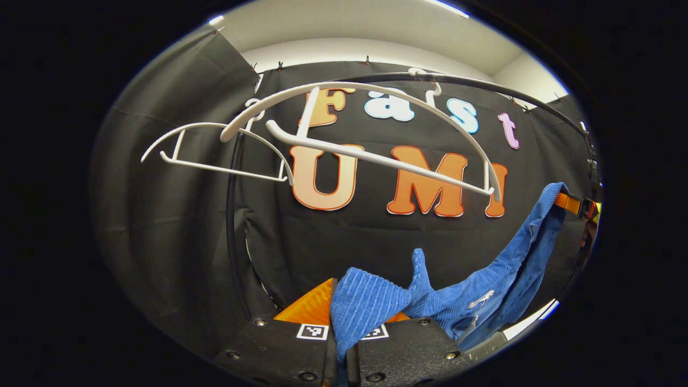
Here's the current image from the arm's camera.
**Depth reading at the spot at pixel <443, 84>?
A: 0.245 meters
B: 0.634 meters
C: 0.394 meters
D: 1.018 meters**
B

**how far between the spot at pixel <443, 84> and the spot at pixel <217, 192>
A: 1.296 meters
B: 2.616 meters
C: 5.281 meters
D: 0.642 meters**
A

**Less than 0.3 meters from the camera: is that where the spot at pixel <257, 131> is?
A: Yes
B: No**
B

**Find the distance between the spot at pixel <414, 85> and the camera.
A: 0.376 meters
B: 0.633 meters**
B

